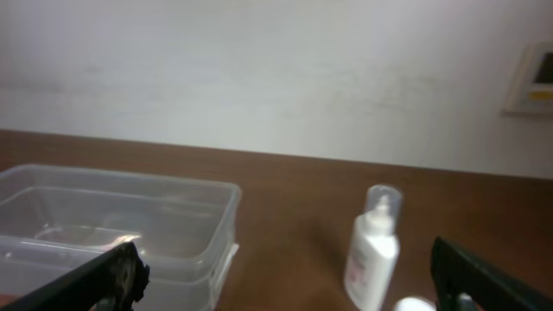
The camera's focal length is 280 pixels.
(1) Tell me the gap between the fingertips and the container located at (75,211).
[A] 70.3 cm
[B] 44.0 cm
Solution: B
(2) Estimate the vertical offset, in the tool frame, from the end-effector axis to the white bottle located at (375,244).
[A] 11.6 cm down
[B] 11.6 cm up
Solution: A
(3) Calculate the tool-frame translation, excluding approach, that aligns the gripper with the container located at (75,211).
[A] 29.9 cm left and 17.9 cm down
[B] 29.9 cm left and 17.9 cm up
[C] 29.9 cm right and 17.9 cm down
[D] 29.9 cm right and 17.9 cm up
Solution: A
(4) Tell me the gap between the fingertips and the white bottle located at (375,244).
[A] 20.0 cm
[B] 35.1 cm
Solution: A
